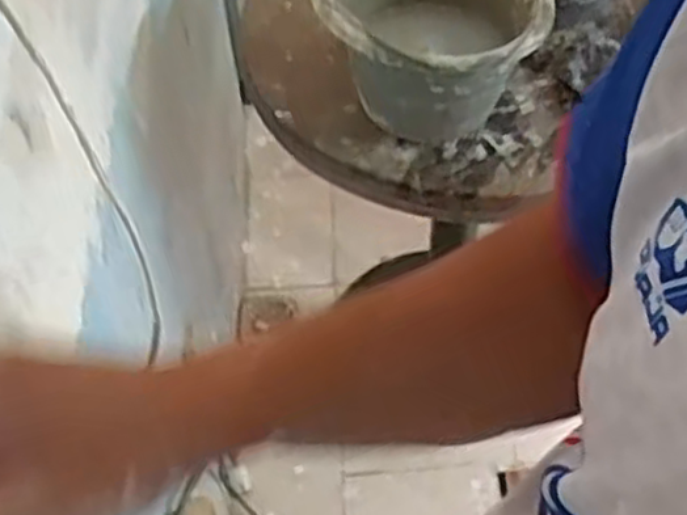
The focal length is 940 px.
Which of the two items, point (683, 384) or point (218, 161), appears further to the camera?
point (218, 161)

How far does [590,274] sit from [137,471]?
186 mm

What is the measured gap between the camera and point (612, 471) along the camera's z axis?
25.4 centimetres

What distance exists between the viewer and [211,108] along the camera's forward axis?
170.6cm

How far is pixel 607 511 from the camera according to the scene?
0.848ft

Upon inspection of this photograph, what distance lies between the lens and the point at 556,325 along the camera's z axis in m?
0.41

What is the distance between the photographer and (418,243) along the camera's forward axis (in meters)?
1.92

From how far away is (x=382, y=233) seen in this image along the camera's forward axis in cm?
191.9

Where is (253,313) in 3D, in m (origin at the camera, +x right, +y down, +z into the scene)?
(-0.164, 0.105, 1.780)

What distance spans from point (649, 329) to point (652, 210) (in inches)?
1.57

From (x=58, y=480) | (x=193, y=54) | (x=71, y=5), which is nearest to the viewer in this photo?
(x=58, y=480)

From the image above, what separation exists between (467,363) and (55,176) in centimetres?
49.7

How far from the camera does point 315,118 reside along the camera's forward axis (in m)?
1.07

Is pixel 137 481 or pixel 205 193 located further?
pixel 205 193

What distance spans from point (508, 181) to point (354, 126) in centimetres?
18.3

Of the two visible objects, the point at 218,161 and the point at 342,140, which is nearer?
the point at 342,140

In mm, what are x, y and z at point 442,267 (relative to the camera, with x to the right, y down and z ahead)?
(47, 5, 443)

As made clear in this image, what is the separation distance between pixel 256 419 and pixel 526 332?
0.12 meters

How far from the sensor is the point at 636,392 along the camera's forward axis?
0.811 feet

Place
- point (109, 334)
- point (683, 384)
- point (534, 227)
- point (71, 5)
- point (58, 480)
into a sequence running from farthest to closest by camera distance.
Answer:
point (109, 334) > point (71, 5) > point (534, 227) > point (58, 480) > point (683, 384)

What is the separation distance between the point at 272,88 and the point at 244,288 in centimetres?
74.6

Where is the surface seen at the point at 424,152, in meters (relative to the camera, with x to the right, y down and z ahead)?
(0.091, -0.117, 1.050)

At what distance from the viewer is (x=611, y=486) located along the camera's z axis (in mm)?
255
